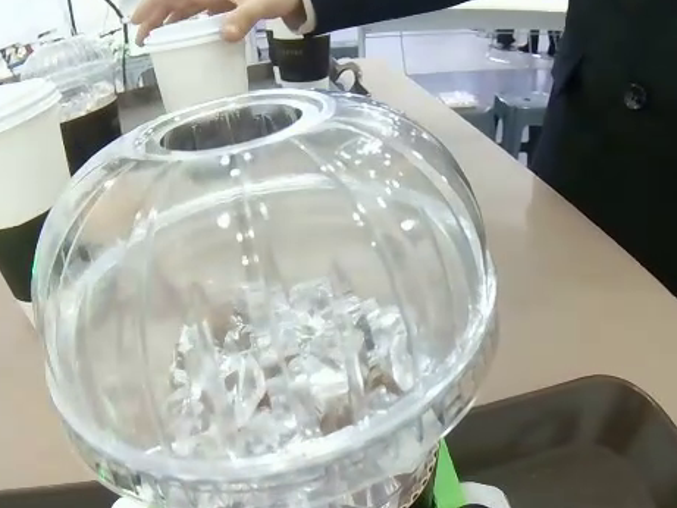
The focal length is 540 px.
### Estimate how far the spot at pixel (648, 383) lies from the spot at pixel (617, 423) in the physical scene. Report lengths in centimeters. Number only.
3.8

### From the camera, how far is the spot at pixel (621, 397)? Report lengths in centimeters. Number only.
21.4

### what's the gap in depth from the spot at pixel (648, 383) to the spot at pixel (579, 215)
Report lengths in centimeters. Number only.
15.0

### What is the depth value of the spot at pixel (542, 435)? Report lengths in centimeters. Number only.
21.8

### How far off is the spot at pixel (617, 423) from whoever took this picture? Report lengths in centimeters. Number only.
21.2

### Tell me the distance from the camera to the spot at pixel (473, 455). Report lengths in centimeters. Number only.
21.7

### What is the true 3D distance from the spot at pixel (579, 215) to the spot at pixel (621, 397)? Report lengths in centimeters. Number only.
20.1

